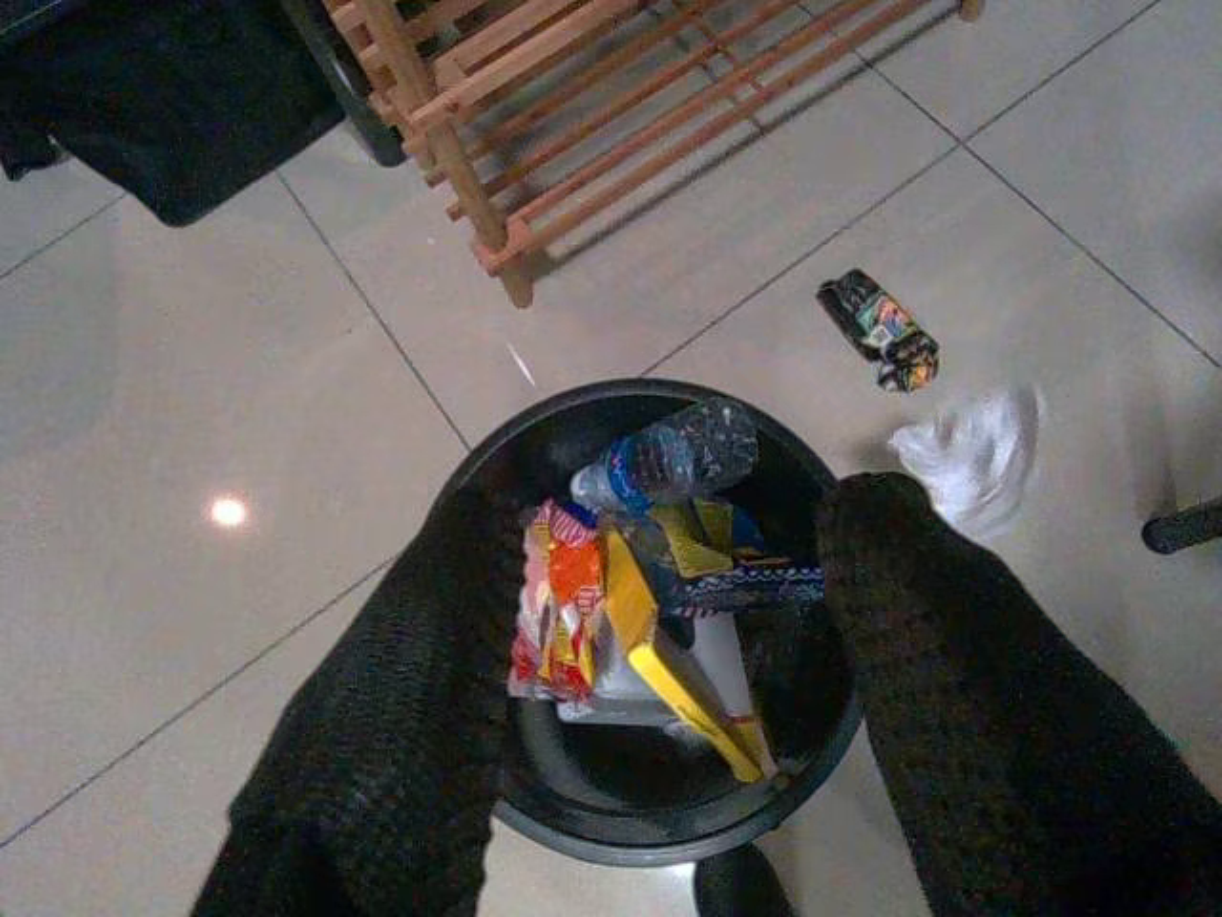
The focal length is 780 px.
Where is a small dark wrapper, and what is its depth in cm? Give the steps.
Pixel: (884, 333)
Endpoints: (845, 275), (923, 386)
Apparent size = sqrt((923 - 845)^2 + (386 - 275)^2) = 136 px
Actual size: about 12.1 cm
Depth = focal length * actual size / apparent size = 780 * 12.1 / 136 = 69.4 cm
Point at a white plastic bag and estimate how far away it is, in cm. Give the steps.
Pixel: (974, 453)
Endpoints: (958, 406), (1003, 521)
Apparent size = sqrt((1003 - 958)^2 + (521 - 406)^2) = 123 px
Actual size: about 10.4 cm
Depth = focal length * actual size / apparent size = 780 * 10.4 / 123 = 66.0 cm
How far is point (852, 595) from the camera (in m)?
0.09
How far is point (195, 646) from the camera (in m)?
0.71
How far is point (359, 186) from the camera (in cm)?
82.5
